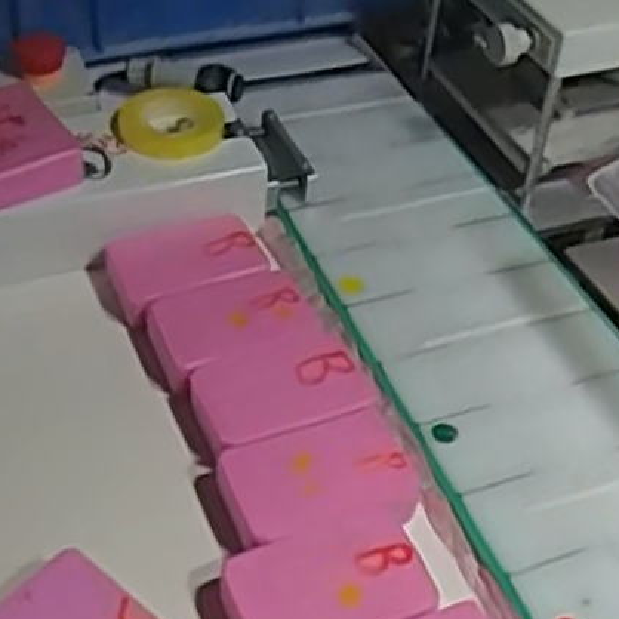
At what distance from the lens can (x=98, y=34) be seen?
0.67m

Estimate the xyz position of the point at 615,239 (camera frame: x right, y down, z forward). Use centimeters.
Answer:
(16.5, -3.8, 59.0)

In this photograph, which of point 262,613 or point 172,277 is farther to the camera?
point 172,277

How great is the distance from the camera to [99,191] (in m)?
0.52

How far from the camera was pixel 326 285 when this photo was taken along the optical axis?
536 mm

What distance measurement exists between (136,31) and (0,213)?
0.23 m

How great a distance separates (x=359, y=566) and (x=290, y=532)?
0.03m

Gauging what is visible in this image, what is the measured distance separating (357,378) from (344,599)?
0.350ft

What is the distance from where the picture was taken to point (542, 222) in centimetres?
59.5

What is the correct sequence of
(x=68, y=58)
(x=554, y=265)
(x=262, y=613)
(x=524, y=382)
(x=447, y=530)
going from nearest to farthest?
(x=262, y=613), (x=447, y=530), (x=524, y=382), (x=554, y=265), (x=68, y=58)

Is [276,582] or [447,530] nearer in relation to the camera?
[276,582]

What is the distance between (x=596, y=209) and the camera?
61.0 cm

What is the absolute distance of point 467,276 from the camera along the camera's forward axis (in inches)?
21.28

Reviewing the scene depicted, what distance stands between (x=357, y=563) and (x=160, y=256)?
192 millimetres

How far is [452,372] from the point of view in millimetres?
490

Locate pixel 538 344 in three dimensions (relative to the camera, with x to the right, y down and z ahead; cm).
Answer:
(10.6, 1.6, 50.9)

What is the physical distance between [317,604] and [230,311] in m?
0.15

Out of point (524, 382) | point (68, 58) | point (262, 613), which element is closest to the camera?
point (262, 613)

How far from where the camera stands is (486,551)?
42.5cm

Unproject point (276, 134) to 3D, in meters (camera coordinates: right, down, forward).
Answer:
(-0.018, -0.097, 0.598)

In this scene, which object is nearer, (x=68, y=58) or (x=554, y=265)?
(x=554, y=265)

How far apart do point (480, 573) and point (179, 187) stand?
0.23m

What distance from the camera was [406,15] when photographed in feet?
2.42
